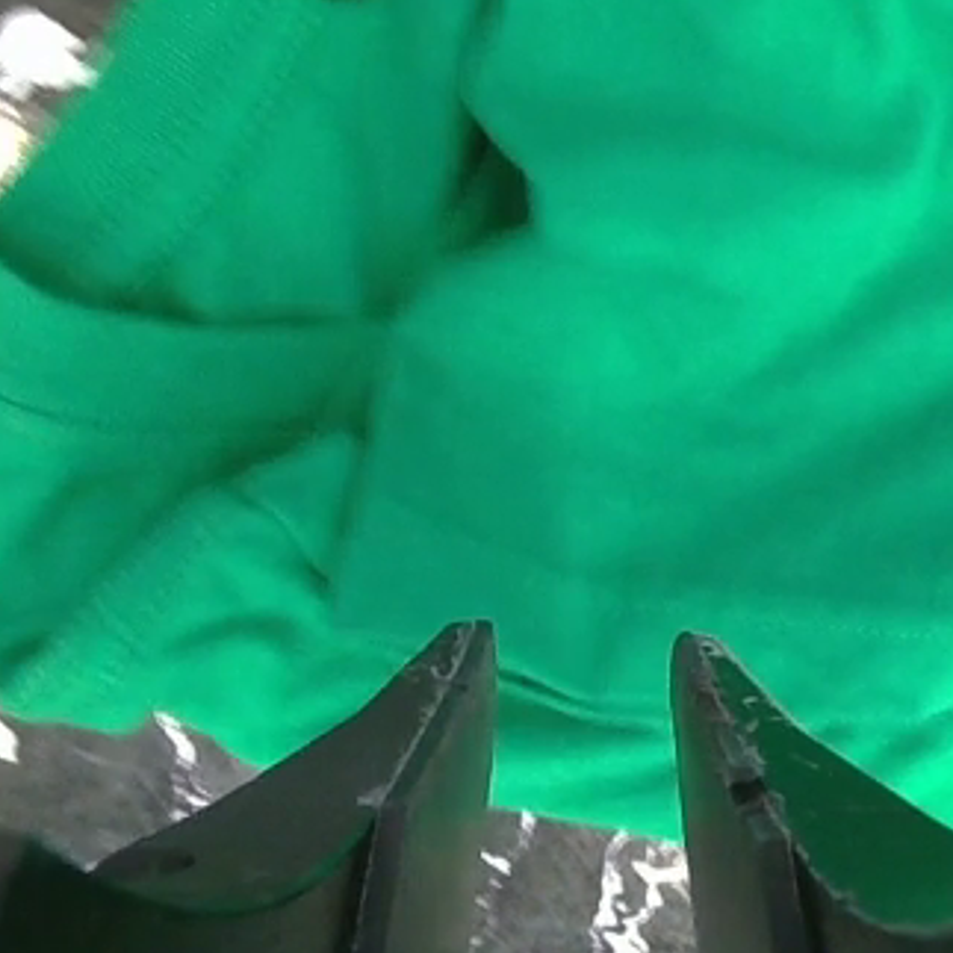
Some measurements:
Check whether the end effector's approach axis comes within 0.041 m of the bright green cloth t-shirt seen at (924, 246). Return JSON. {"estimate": false}
